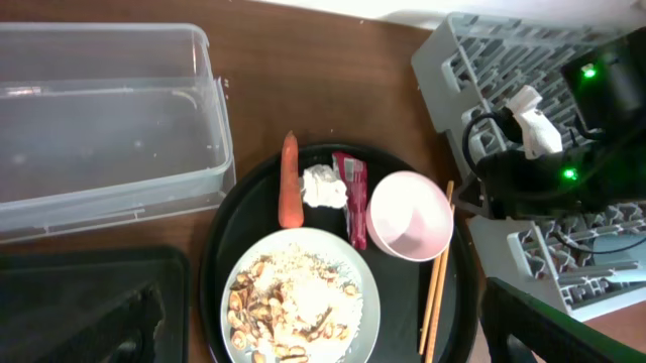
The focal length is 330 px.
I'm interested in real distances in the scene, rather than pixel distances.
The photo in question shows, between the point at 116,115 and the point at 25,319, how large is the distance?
0.789 ft

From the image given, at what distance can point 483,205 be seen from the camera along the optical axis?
1.149 ft

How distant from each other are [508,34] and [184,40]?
550 millimetres

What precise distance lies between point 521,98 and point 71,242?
19.94 inches

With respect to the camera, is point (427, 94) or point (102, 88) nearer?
point (102, 88)

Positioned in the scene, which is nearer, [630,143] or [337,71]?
[630,143]

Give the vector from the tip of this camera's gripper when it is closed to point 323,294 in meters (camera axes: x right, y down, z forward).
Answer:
(0.001, 0.100, 0.295)

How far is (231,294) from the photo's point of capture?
14.43 inches

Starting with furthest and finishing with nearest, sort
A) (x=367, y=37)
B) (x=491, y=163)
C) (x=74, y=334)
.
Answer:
(x=367, y=37) → (x=491, y=163) → (x=74, y=334)

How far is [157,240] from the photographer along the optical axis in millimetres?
376

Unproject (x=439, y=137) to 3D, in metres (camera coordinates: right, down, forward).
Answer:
(0.197, -0.076, 0.557)

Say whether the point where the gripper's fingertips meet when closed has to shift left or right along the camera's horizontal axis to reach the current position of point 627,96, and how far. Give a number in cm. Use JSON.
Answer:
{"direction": "right", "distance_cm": 22.5}

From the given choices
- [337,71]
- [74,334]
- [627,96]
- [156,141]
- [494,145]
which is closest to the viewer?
[74,334]

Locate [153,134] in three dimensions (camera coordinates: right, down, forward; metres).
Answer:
(-0.218, -0.062, 0.419)

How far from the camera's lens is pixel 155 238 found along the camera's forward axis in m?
0.376

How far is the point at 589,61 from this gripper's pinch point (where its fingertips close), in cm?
28.8

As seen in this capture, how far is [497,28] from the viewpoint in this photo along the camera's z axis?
22.52 inches

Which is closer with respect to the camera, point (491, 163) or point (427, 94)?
point (491, 163)

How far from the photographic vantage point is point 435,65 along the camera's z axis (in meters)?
0.547

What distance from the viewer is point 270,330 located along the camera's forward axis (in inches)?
14.25

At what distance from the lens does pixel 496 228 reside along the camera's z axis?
0.457 metres

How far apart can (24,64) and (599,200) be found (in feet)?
1.947

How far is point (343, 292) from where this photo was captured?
0.404 m

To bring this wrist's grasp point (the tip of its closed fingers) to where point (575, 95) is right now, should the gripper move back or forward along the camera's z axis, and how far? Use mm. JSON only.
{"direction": "forward", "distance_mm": 170}

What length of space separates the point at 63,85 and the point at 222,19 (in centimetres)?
24.4

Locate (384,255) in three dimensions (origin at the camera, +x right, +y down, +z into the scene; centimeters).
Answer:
(8.2, 9.9, 44.5)

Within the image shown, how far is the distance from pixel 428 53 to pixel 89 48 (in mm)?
490
